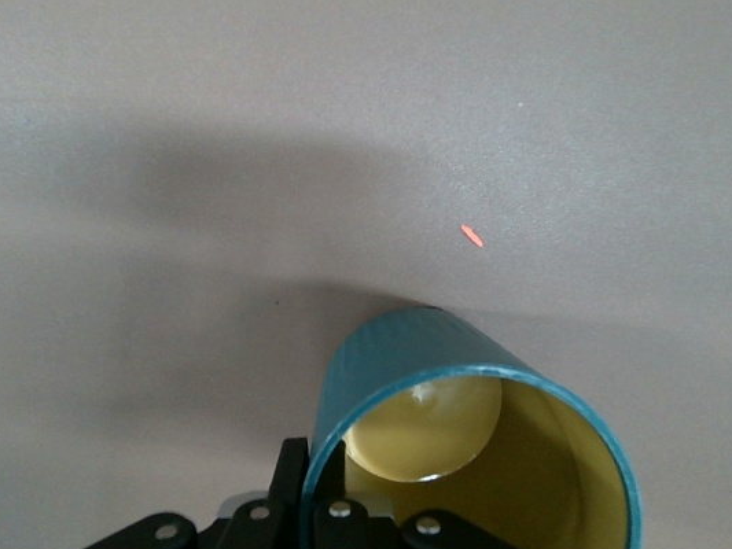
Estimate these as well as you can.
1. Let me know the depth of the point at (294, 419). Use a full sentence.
From the viewpoint of this photo, the point at (294, 419) is 22.9 centimetres away.
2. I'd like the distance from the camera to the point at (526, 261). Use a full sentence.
Seen from the camera, the point at (526, 261) lies at a depth of 21.9 centimetres.
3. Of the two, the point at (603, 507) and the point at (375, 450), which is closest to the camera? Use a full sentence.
Of the point at (375, 450) and the point at (603, 507), the one nearer the lens is the point at (603, 507).
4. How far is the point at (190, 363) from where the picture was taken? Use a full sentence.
The distance from the camera to the point at (190, 363) comes out to 22.4 centimetres.
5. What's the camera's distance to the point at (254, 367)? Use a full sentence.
The range from the camera to the point at (254, 367) is 22.4 centimetres.
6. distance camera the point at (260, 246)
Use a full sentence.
From where the picture was taken, the point at (260, 246) is about 21.6 centimetres away.
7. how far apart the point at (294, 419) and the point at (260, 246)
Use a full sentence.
The 3D distance between the point at (294, 419) and the point at (260, 246) comes to 7.6 centimetres.
